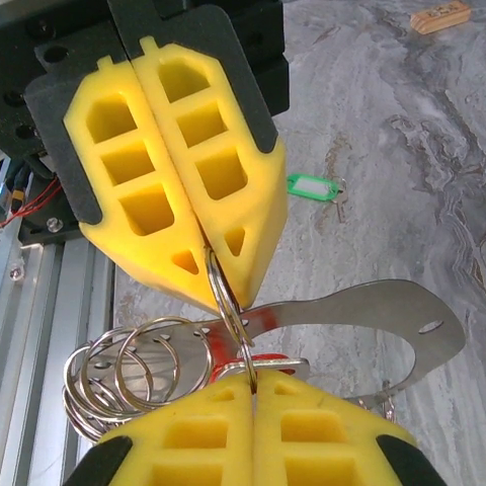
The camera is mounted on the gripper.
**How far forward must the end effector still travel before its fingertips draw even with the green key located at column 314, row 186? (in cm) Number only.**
25.6

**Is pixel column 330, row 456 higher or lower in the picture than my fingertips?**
Lower

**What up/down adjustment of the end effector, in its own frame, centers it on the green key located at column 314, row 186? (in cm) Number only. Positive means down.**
2.8

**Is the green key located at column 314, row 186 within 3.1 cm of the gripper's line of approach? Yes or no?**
No

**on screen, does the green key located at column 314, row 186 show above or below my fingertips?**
Above

